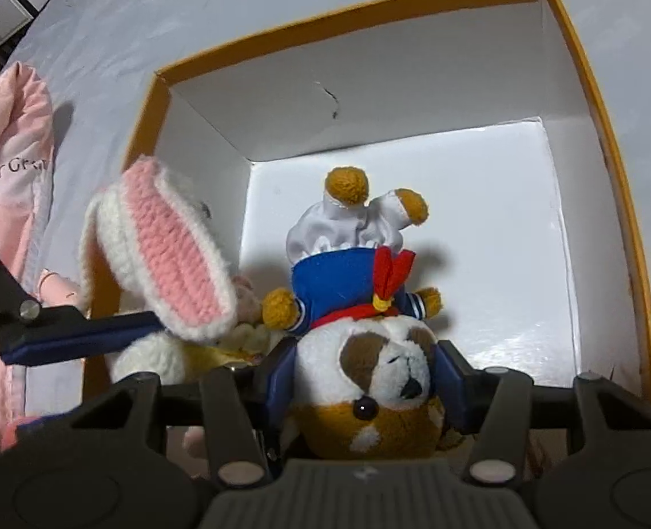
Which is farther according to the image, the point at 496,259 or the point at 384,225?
the point at 496,259

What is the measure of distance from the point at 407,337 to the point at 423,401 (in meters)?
0.019

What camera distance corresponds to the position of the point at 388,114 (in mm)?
228

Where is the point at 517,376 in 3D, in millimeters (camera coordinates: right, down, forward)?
(43, 26, 87)

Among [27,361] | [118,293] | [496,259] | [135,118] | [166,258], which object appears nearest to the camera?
[27,361]

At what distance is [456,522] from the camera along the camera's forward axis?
4.6 centimetres

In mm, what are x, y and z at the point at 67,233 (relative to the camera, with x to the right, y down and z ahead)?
(-275, -30, 393)

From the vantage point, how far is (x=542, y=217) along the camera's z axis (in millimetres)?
212

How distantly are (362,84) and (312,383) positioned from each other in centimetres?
15.5

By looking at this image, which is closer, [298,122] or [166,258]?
[166,258]

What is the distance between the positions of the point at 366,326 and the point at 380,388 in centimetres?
1.9

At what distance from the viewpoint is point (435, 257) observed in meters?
0.232

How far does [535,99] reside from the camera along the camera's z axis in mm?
203

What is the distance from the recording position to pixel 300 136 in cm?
25.5

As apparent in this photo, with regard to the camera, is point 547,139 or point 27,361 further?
point 547,139

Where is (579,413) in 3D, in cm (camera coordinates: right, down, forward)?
(4.8, 2.9, 6.8)

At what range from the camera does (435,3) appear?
15.6cm

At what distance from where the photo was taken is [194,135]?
0.242 meters

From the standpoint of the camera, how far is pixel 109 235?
153mm

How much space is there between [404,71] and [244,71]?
0.083 meters

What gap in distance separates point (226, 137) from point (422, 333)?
0.635 feet

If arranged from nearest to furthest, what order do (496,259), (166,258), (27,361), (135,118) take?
(27,361) < (166,258) < (496,259) < (135,118)

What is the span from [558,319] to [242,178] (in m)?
0.219
